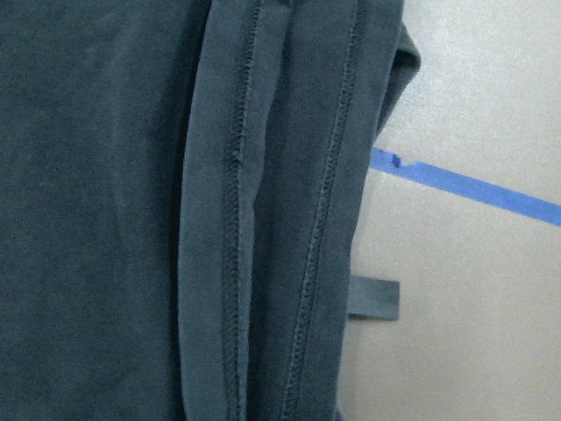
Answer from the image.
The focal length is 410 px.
How far is the spot at pixel (536, 202) from where the picture was taken, in mm? Roughly is fine. Tell me briefly.
Answer:
Close to 191 mm.
Checking: how far is the spot at pixel (479, 336) from the spot at pixel (285, 61), in mm? Roughly is fine. Tell me briefly.
Answer:
It comes to 148 mm.
The spot at pixel (448, 254) is less than 500 mm from camera, true? Answer yes or no.
Answer:
Yes.
what depth is the spot at pixel (370, 246) at
Report lengths in mm. Roughly is fine. Tell me briefly.
Answer:
Maybe 180 mm.
Depth estimate for the spot at pixel (285, 61), please. Report lengths in mm. Roughly is fine. Tell me briefly.
Answer:
The depth is 179 mm.
Tell me the distance between the spot at pixel (175, 94) and the spot at pixel (370, 246). Report lengths in mm. Roughly is fine. Tell me briefly.
Answer:
That's roughly 106 mm.
Estimate the camera's range to the spot at pixel (479, 336). Report lengths in mm. Roughly is fine. Tell me briefly.
Answer:
Its depth is about 177 mm.
